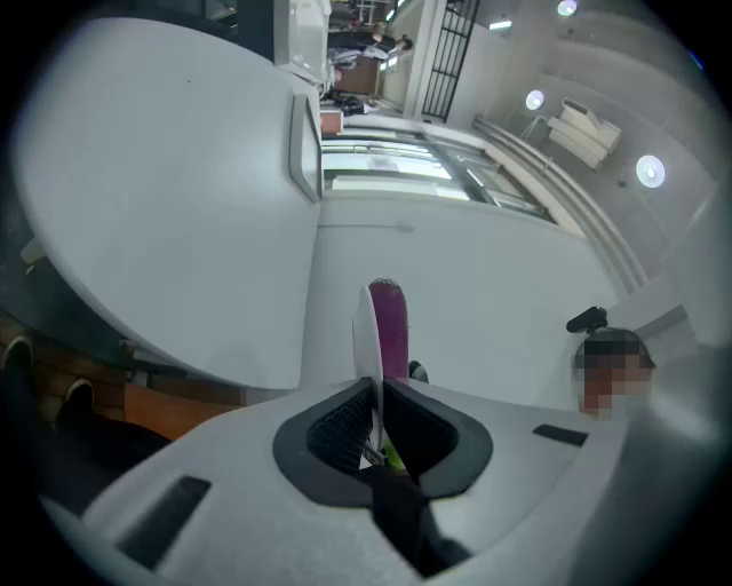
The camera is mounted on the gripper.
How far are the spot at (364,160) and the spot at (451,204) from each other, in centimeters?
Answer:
A straight line from the spot at (364,160) to the spot at (451,204) would be 160.5 cm long.
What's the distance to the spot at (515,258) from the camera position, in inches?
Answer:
Seen from the camera, the spot at (515,258) lies at a depth of 42.2 in.
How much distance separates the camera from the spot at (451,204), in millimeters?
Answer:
In camera coordinates, the spot at (451,204) has a depth of 1202 mm.
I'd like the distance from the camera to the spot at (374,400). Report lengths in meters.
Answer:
Measured from the camera, the spot at (374,400) is 0.100 m away.
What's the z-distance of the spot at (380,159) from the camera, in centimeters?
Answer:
The spot at (380,159) appears at a camera distance of 212.7 cm.
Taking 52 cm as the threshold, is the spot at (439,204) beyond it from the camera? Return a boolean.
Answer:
True
